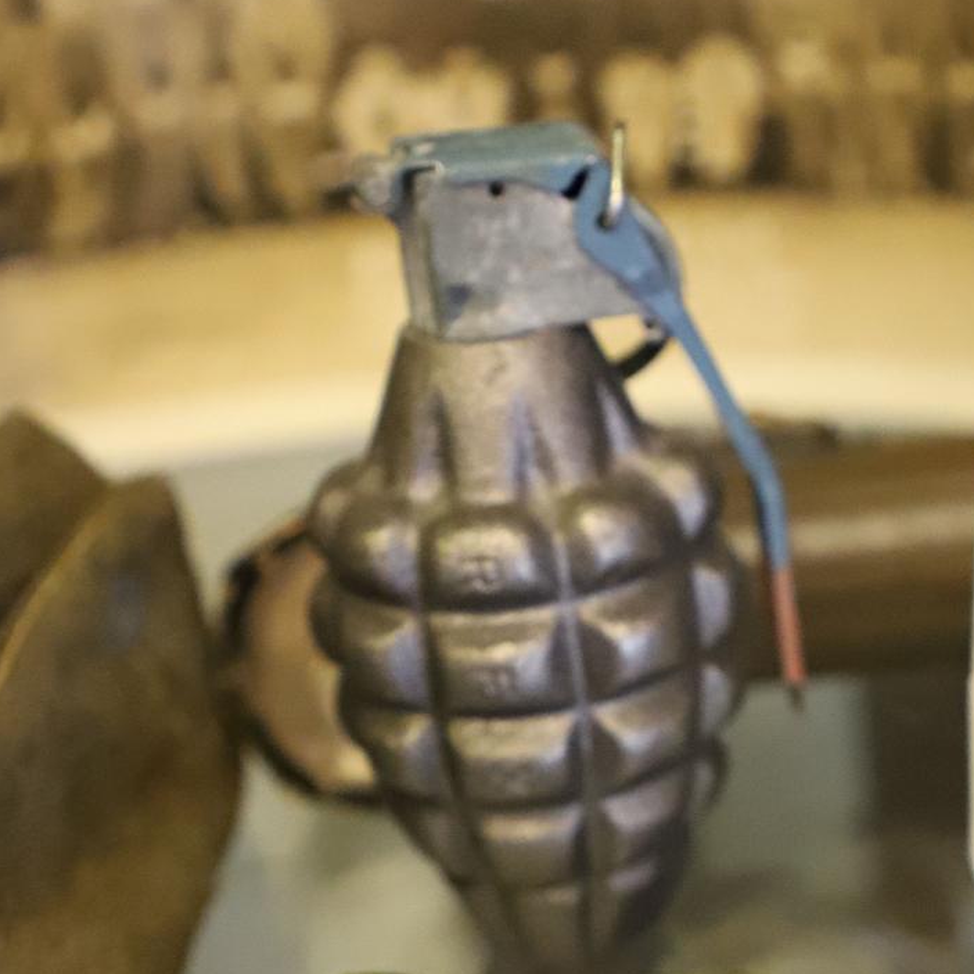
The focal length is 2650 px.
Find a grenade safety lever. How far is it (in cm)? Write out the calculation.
Pixel: (557, 273)
Edges: (427, 137), (801, 685)
Apparent span = sqrt((801 - 427)^2 + (685 - 137)^2) = 663 px
Actual span: about 7.7 cm
Distance = focal length * actual span / apparent span = 2650 * 7.7 / 663 = 30.8 cm
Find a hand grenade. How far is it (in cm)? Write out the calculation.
Pixel: (529, 549)
Edges: (499, 130), (561, 949)
Apparent span = sqrt((561 - 499)^2 + (949 - 130)^2) = 821 px
Actual span: about 9.9 cm
Distance = focal length * actual span / apparent span = 2650 * 9.9 / 821 = 32.0 cm
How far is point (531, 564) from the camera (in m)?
0.31
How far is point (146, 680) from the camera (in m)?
0.37
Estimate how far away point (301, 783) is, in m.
0.39
